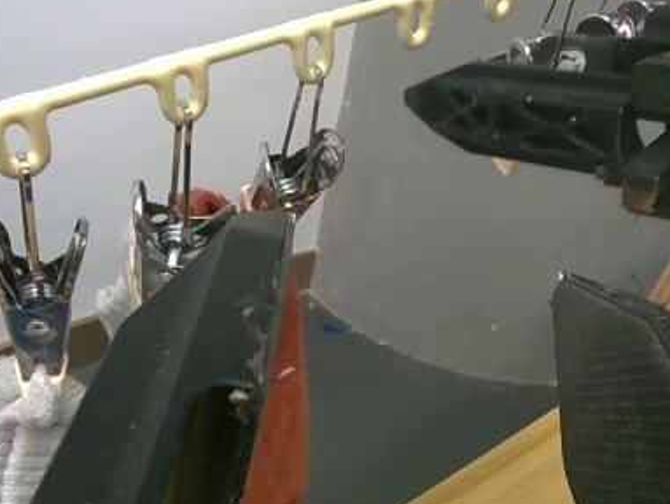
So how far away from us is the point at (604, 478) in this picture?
0.078 meters
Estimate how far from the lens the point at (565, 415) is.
0.094 meters
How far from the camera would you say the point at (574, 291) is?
0.095 meters
